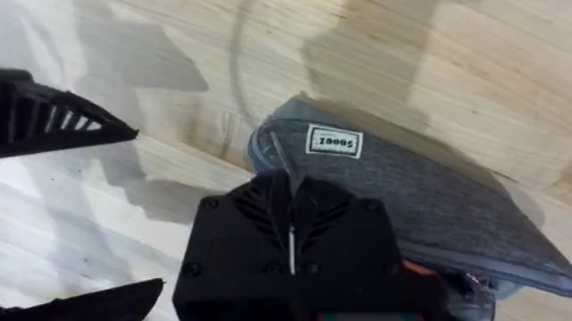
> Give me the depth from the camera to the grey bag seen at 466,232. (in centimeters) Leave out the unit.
20
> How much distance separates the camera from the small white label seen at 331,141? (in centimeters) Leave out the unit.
22
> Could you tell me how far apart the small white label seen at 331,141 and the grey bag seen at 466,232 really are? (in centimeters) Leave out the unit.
10
